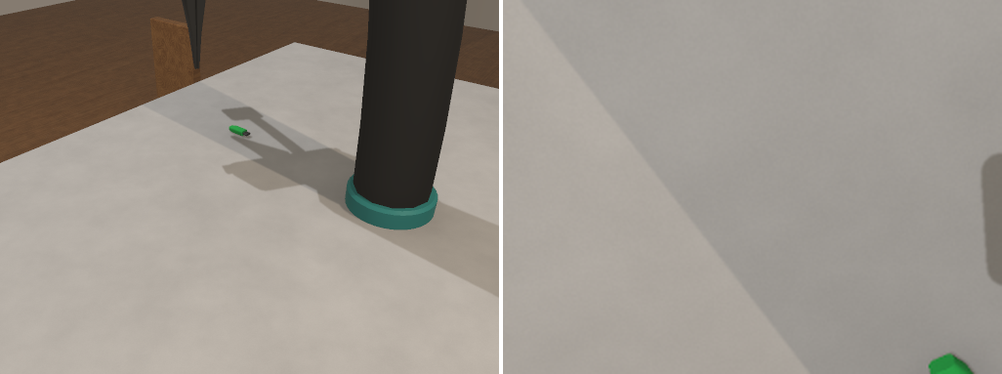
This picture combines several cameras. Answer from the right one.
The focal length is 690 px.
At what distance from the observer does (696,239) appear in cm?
17.6

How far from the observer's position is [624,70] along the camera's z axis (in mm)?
152

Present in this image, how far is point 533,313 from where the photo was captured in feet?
0.633

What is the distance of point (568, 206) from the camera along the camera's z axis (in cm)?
17.3

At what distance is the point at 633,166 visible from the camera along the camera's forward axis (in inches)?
6.50

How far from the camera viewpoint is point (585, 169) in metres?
0.167
